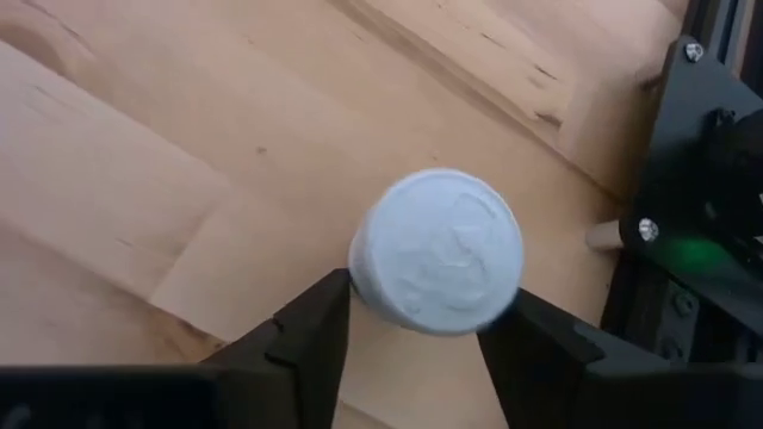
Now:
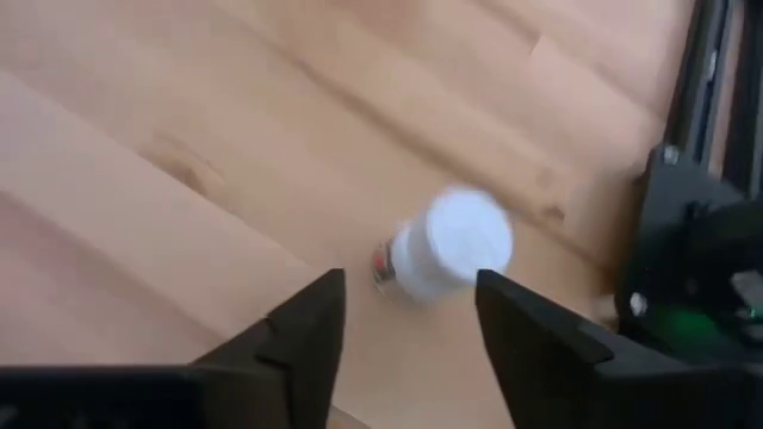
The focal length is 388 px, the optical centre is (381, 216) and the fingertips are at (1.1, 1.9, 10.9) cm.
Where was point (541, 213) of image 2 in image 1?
[533, 119]
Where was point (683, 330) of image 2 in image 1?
[692, 260]
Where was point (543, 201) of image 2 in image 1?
[535, 105]
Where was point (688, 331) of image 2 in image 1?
[698, 261]
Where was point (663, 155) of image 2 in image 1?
[685, 51]
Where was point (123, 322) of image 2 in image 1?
out of view
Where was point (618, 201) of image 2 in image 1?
[625, 110]
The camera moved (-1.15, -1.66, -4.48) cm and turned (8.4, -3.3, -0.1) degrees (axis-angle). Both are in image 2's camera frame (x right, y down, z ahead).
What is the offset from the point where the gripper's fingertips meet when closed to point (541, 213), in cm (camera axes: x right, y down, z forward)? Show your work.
Same point in image 1: (533, 119)
Lens distortion: small
Corrected for the turn = (533, 119) rotated by (-8.4, 3.3, 0.1) degrees = (555, 176)
Shift in y = 176 - 213 = -37 px
Pixels from centre = 176 - 216 = -40 px
Depth = (focal length × move down - pixels from centre × move ahead) / shift = (388 × (-1.66) - (-40) × (-4.48)) / (-37) = (-644.08 - 179.2) / (-37) = -823.28 / (-37) = 22.3 cm
Right of the camera = (x - centre x) × depth / focal length = (541 - 381) × 22.3 / 388 = 9.2 cm
Down from the camera = (y - centre y) × depth / focal length = (213 - 216) × 22.3 / 388 = -0.2 cm
Offset = (right, down, depth) - fingertips = (9.2, -0.2, 22.3) - (1.1, 1.9, 10.9) = (8.1, -2.1, 11.4) cm
If I closed now, would that point be between the fingertips? no
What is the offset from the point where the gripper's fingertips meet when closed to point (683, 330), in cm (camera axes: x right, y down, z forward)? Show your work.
Same point in image 1: (692, 260)
Lens distortion: small
Corrected for the turn = (692, 260) rotated by (-8.4, 3.3, 0.1) degrees = (740, 323)
Shift in x = 740 - 683 = 57 px
Pixels from centre = 740 - 381 = 359 px
Depth = (focal length × move right - pixels from centre × move ahead) / shift = (388 × (-1.15) - 359 × (-4.48)) / 57 = (-446.2 - (-1608.32)) / 57 = 1162.12 / 57 = 20.4 cm
Right of the camera ≈ 16.1 cm
Down from the camera ≈ 6.1 cm
Offset = (right, down, depth) - fingertips = (16.1, 6.1, 20.4) - (1.1, 1.9, 10.9) = (15.0, 4.2, 9.5) cm
If I closed now, would that point be between the fingertips? no
